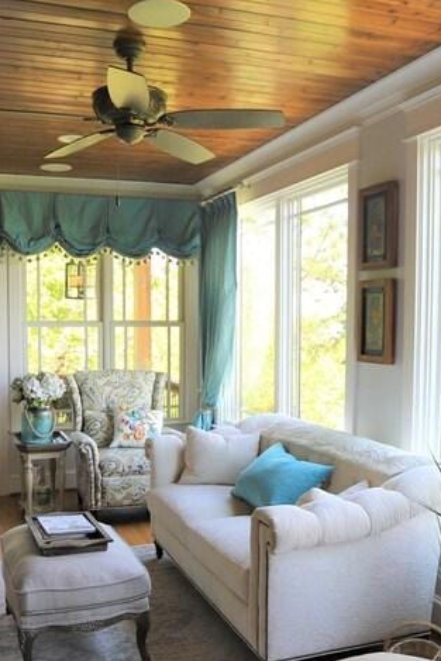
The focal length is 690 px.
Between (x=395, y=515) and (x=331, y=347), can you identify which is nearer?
(x=395, y=515)

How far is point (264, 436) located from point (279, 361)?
36.4 inches

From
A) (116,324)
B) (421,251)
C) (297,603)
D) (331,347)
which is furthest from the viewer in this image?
(116,324)

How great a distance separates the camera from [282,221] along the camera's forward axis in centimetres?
502

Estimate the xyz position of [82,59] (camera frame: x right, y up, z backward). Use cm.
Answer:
(-66, 128, -337)

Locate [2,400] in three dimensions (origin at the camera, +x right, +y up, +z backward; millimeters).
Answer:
(-1864, -609, -5822)

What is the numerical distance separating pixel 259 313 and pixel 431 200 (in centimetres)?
218

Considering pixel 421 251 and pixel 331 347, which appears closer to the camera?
pixel 421 251

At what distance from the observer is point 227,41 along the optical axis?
3.22m

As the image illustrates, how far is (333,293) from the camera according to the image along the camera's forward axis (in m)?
4.43

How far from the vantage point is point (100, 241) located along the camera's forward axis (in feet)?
19.4

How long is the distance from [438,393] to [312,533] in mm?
1206

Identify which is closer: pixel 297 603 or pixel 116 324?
pixel 297 603

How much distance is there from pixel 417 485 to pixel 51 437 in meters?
3.04

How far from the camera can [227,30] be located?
309 centimetres

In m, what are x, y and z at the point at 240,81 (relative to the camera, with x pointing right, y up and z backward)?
(0.10, 1.30, -3.74)

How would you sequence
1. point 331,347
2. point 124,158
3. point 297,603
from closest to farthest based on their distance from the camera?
point 297,603, point 331,347, point 124,158

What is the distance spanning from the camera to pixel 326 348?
4479mm

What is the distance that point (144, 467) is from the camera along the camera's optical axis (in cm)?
501

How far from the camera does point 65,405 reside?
225 inches

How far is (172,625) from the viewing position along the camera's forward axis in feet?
10.7

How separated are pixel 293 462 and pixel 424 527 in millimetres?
812

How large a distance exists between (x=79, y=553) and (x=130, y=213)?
370cm
